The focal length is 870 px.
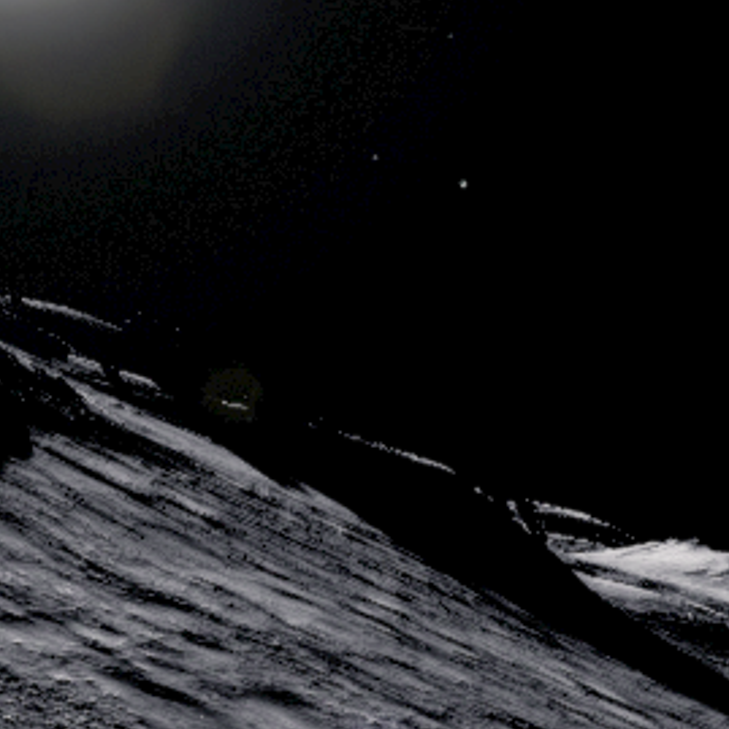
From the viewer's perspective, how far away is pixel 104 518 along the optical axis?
12105 millimetres

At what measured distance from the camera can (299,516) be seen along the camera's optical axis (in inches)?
963

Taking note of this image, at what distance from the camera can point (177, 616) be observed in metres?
9.32

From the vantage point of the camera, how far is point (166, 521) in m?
14.2

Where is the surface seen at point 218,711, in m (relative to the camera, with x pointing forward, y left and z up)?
(7.07, 1.28, -3.06)

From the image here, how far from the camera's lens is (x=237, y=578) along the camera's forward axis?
12726 mm

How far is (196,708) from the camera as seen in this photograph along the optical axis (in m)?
6.90

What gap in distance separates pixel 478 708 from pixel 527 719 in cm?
118

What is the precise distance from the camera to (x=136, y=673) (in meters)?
7.08

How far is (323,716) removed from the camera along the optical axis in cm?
821

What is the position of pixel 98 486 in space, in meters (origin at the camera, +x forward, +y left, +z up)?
(14.18, 4.49, -2.12)

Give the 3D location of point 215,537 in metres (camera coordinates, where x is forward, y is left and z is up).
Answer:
(15.03, 2.68, -3.17)

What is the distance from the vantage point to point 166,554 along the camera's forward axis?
12053 mm
